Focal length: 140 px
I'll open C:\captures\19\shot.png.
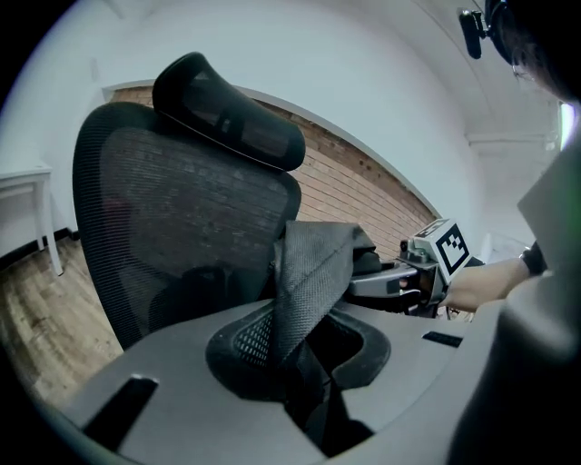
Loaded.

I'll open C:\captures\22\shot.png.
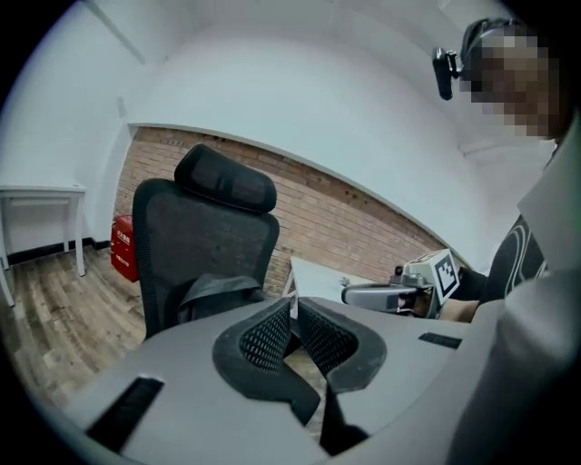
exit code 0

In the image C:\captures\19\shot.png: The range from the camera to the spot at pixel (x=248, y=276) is 341 mm.
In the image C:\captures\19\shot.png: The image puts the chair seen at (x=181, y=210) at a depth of 198 mm.
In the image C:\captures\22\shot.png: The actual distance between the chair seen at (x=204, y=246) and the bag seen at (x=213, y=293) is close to 192 mm.
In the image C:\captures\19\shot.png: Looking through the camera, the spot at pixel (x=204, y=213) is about 234 mm away.
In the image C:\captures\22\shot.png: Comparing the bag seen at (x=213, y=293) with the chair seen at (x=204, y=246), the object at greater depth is the chair.
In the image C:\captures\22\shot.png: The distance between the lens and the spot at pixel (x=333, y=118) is 797 mm.
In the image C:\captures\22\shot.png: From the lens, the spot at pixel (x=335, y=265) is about 1081 mm away.
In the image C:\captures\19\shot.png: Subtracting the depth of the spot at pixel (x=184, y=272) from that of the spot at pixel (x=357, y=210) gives 721 mm.
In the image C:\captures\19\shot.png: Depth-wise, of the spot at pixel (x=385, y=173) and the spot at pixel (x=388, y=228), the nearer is the spot at pixel (x=385, y=173).
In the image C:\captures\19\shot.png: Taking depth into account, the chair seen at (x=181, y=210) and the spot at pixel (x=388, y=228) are 1330 mm apart.
